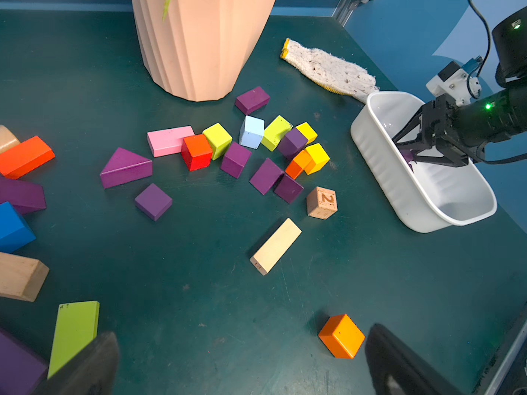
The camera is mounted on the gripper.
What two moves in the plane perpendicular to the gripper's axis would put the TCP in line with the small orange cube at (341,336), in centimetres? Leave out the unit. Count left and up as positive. [-10.6, -15.6]
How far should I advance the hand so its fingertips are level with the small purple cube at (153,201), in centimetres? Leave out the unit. 18.4
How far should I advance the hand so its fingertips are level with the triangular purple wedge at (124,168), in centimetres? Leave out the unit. 19.6
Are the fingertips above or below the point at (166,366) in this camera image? above
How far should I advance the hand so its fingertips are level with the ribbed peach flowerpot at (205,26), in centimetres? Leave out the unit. 26.8
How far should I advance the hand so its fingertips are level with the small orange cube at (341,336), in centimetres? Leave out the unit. 10.8
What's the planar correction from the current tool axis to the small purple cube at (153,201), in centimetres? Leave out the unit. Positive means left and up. [9.7, -4.9]
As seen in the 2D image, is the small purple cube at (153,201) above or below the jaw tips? above
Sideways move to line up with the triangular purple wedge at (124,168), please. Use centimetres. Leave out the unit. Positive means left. 12.8
